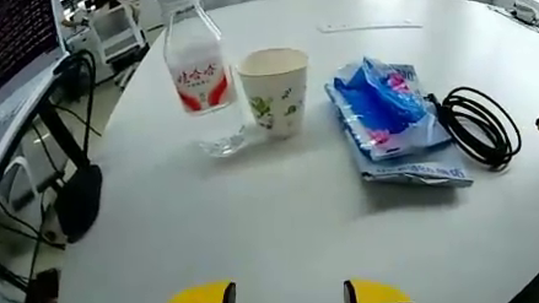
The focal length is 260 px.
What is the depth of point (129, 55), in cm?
225.9
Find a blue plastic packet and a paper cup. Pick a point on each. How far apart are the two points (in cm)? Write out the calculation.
Blue plastic packet: at (387, 115), depth: about 25.0 cm
Paper cup: at (274, 88), depth: about 22.8 cm
Gap across the image: about 11.6 cm
Depth gap = 25.0 - 22.8 = 2.2 cm
Distance = sqrt(gap across the image^2 + depth gap^2) = sqrt(11.6^2 + 2.2^2) = 11.8 cm
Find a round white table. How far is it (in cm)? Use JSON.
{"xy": [295, 222], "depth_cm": 20.8}
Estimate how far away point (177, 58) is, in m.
0.18
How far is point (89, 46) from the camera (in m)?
2.08
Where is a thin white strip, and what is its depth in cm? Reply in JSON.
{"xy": [368, 26], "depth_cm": 53.9}
